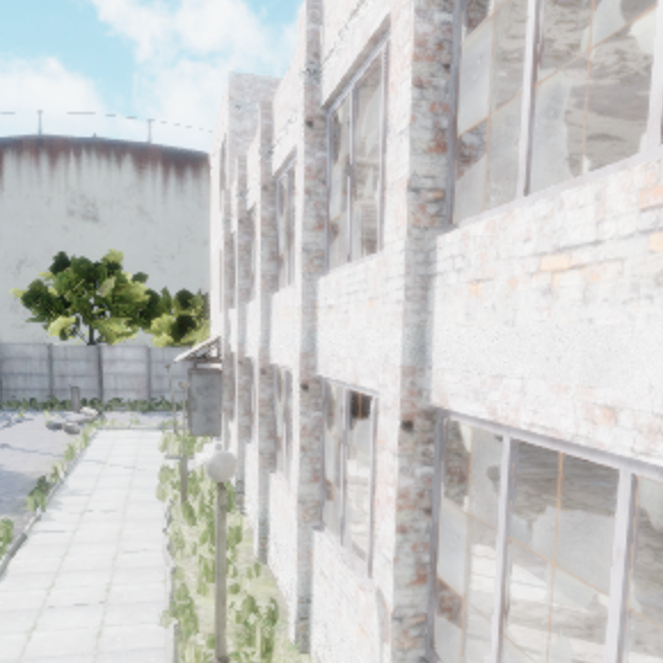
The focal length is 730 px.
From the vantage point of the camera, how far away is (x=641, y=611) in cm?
886

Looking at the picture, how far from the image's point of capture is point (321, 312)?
9.96 metres

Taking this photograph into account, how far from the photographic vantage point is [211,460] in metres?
7.03

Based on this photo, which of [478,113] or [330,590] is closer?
[478,113]

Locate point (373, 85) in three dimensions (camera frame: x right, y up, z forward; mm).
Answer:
(599, 3127, 10258)

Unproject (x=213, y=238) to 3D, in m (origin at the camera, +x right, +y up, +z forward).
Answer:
(-4.63, 3.46, 30.81)

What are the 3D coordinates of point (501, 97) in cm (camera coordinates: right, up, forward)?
(235, 307, 1043)

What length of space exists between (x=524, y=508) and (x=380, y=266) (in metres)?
9.34

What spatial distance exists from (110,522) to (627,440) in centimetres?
1648

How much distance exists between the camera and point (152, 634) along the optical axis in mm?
10863

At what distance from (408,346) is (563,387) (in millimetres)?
2183

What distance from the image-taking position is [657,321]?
3115 mm

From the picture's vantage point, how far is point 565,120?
37.0 ft

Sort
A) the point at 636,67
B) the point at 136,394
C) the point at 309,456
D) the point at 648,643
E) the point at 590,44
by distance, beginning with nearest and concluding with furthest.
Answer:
the point at 648,643 → the point at 590,44 → the point at 636,67 → the point at 309,456 → the point at 136,394

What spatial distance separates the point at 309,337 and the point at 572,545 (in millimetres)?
5942

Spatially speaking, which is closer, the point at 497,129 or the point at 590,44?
the point at 590,44

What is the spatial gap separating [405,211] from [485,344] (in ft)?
5.15

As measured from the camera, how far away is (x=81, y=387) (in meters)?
47.1

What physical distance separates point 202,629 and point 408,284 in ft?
25.2

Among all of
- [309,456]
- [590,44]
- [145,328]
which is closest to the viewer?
[590,44]

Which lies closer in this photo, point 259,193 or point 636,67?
point 636,67

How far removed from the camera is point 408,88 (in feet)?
19.7

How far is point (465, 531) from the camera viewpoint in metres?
6.01
